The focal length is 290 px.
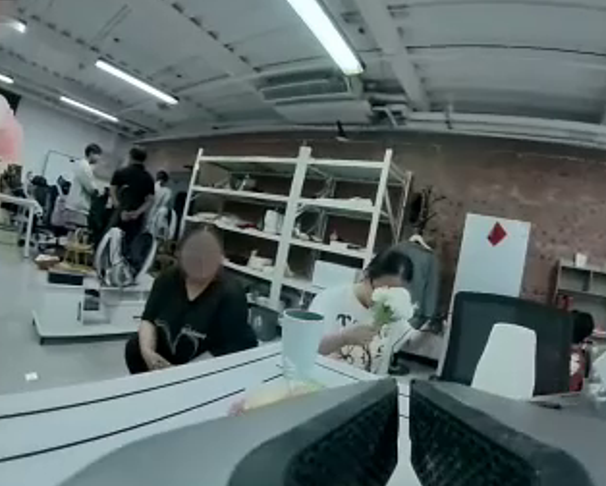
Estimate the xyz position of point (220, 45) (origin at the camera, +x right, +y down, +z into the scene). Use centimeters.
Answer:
(-100.2, -208.2, 292.0)

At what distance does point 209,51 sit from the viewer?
2.94 metres

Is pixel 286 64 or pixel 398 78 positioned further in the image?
pixel 286 64

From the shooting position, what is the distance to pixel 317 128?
3704mm

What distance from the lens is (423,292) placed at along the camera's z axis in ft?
7.52

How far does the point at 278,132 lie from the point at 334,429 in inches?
172.83

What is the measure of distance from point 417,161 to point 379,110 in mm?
688

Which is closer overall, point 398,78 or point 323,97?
point 398,78

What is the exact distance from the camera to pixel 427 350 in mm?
2560

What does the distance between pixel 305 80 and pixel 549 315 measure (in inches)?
119.74

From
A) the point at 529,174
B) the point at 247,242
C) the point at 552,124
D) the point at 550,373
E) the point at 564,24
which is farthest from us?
the point at 247,242

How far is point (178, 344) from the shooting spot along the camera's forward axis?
1.25 m

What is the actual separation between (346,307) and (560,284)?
2.20 metres

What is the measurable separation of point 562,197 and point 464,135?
1212mm

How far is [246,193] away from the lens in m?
3.44

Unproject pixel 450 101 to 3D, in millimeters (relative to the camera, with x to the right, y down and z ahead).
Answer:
(1515, -1576, 2689)

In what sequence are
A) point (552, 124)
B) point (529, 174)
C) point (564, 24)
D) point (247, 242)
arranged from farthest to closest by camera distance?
1. point (247, 242)
2. point (529, 174)
3. point (552, 124)
4. point (564, 24)

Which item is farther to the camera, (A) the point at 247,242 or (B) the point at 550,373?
(A) the point at 247,242

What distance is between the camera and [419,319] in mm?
2336

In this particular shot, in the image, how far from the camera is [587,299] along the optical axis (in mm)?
1760

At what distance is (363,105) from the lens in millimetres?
2870

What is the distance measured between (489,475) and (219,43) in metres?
3.73

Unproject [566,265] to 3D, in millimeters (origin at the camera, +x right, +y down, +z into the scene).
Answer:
(2279, 226, 1888)
